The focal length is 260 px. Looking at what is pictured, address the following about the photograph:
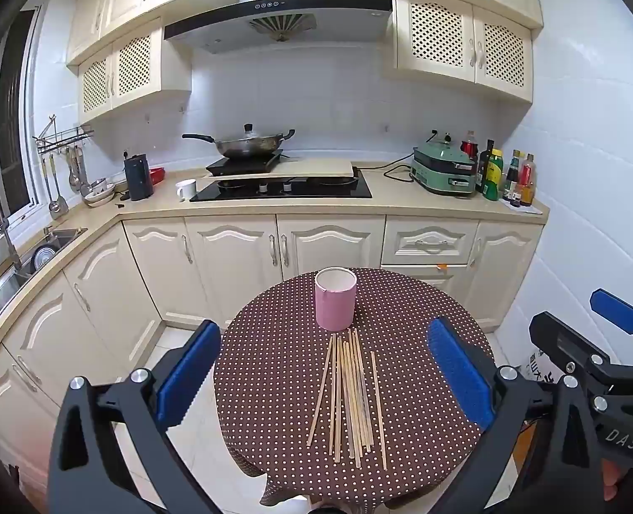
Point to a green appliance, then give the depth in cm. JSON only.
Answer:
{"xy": [443, 169], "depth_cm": 91.2}

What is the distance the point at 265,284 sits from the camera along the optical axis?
109.9 cm

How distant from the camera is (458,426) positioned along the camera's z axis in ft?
0.980

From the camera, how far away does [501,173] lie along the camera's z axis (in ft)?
2.855

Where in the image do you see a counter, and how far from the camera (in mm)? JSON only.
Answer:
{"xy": [406, 201], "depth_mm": 908}

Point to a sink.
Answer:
(4, 294)

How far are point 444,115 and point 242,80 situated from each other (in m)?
1.114

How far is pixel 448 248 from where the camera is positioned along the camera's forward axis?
945mm

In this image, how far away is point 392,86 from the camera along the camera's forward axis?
1.085 metres

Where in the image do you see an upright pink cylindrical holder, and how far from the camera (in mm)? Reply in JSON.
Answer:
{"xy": [336, 298], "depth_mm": 464}

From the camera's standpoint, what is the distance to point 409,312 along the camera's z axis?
1.793 feet

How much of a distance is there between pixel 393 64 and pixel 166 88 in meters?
1.055

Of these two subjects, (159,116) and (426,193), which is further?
(159,116)

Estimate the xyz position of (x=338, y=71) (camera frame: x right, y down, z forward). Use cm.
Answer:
(10.6, -94.6, 106.8)

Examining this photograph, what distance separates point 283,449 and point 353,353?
222 mm

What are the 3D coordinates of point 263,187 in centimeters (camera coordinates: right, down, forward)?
(-20.9, -26.9, 96.5)

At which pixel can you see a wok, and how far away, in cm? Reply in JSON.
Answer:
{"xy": [247, 145], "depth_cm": 96.7}

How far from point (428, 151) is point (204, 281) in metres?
1.163

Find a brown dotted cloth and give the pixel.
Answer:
(427, 316)

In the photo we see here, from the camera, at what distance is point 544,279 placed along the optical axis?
843mm

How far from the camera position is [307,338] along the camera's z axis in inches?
19.58

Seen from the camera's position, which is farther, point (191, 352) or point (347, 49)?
point (347, 49)

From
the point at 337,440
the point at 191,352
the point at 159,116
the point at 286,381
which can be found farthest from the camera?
the point at 159,116
